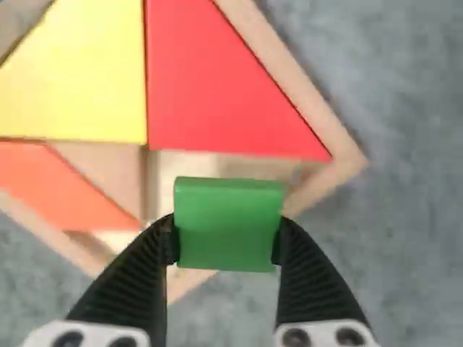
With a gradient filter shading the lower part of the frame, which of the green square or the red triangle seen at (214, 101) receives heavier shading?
the green square
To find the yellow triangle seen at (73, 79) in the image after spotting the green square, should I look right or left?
left
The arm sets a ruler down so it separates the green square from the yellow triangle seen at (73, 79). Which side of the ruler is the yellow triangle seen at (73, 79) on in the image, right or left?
left
